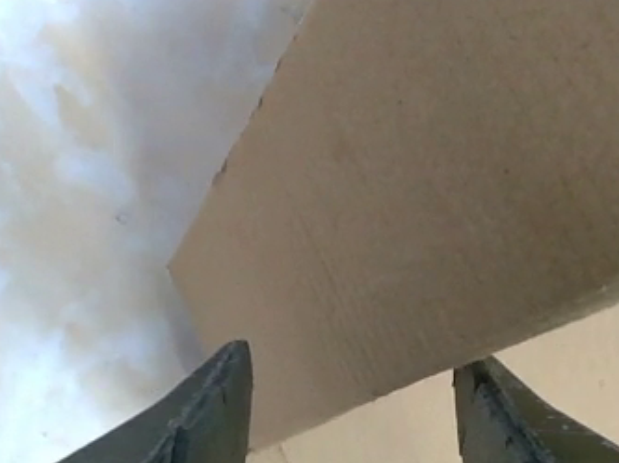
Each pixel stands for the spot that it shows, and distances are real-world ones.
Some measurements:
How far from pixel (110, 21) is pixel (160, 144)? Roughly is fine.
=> 43mm
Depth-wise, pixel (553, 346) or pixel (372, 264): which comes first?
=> pixel (372, 264)
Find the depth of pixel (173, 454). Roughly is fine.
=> 91mm
